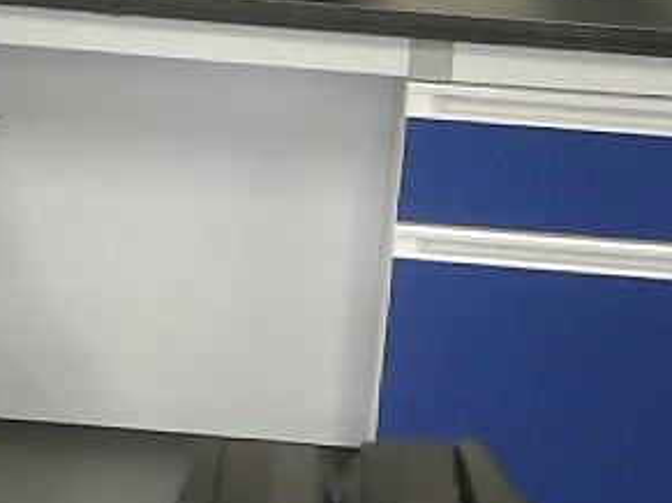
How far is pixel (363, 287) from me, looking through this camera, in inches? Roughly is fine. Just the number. 61
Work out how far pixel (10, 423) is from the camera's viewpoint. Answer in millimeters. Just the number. 1697
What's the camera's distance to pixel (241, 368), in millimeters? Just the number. 1619
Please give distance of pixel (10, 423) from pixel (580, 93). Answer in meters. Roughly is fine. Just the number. 1.04
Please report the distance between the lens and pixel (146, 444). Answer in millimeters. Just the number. 1669
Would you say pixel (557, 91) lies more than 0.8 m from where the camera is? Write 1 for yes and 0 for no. 1
